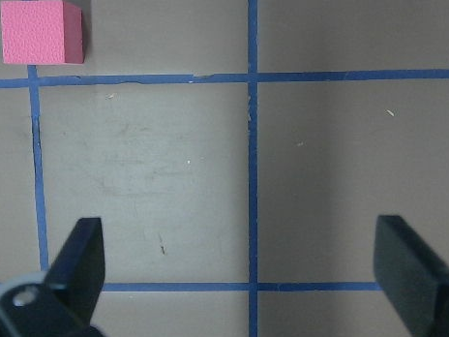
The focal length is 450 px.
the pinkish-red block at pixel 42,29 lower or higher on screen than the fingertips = higher
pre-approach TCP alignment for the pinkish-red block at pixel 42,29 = 0.17 m left / 0.06 m up
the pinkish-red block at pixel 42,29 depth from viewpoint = 0.43 m
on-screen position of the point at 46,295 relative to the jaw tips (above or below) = below
